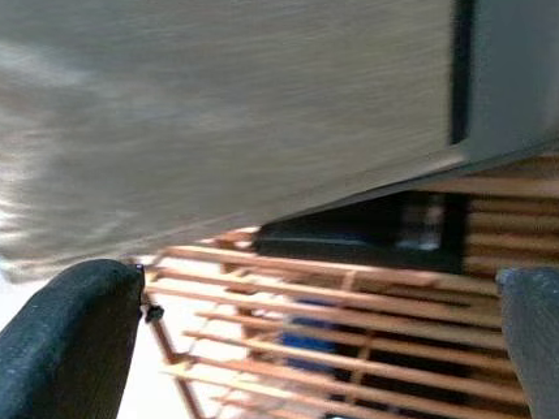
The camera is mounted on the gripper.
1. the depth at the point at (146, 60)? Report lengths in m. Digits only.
0.301
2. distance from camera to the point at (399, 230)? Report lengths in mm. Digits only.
634
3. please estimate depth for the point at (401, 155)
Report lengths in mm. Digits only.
364
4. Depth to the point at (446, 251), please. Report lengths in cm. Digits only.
59.3
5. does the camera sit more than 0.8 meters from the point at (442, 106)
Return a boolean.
false
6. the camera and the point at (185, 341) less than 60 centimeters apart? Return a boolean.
false
